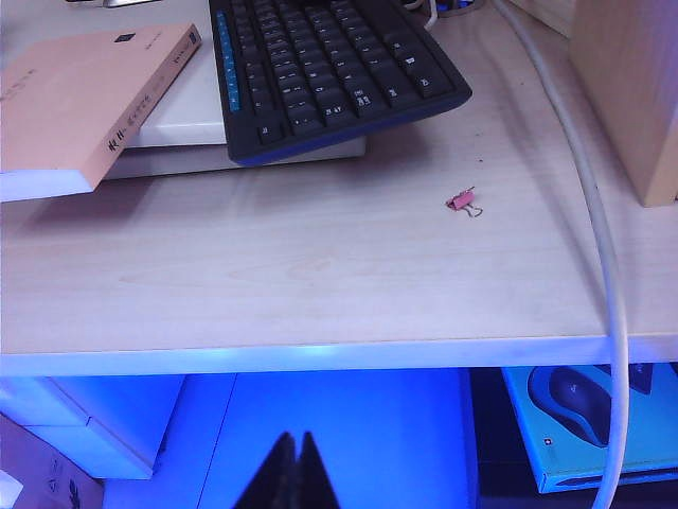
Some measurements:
The point at [136, 456] is how far from the point at [260, 223] in cm? Just the number.
Answer:
79.6
The point at [459, 209] is how far from the point at [475, 101] in cm? Just the number.
Answer:
13.7
The point at [293, 31] is how far from the point at [439, 408] in cm? Just the number.
Answer:
82.6
Depth estimate for the point at [475, 101], please. Answer in cm. Just the number.
Answer:
40.2
